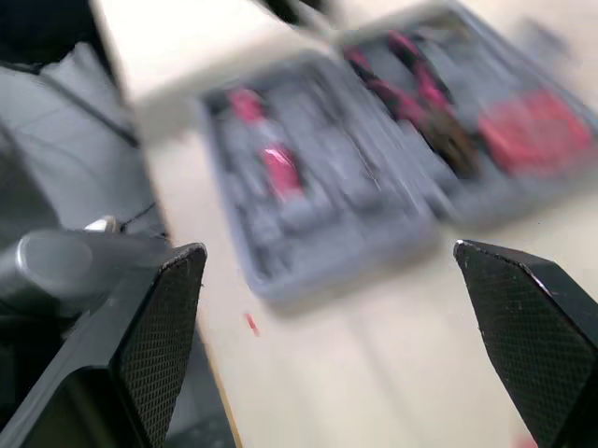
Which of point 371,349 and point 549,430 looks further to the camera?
point 371,349

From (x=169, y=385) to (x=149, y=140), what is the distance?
30.3 cm

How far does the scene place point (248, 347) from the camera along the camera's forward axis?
21.4 centimetres

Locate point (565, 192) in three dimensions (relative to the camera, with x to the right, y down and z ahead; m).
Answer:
(0.162, -0.020, 0.220)

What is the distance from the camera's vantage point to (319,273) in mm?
211

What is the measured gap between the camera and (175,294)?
0.259ft

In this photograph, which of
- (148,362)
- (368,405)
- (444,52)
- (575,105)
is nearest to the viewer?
(148,362)

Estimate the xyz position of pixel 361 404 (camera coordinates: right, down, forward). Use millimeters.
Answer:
(32, 92, 187)

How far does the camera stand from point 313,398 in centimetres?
19.4

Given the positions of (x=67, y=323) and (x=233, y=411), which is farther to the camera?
(x=67, y=323)

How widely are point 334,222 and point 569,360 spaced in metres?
0.18

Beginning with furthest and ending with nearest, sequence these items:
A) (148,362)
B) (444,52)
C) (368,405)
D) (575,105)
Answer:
(444,52)
(575,105)
(368,405)
(148,362)

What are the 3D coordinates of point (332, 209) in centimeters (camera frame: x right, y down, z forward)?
(2.1, -1.1, 23.7)

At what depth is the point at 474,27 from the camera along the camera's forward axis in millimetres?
303

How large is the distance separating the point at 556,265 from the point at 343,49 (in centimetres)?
29.8

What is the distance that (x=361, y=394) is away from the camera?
0.623 feet

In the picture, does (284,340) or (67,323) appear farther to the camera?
(67,323)

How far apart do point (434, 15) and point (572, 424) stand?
0.35 m

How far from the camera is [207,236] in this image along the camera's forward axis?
0.859 ft

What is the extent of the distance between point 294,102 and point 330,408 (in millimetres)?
229

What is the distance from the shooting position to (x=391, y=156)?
24.4cm

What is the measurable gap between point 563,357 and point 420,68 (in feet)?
0.90

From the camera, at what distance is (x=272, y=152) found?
0.27m
